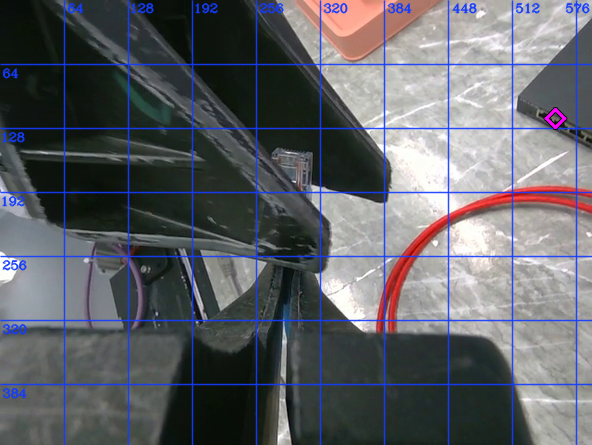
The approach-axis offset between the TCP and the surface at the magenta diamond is 190mm.
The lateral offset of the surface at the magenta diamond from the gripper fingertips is 224mm to the right.
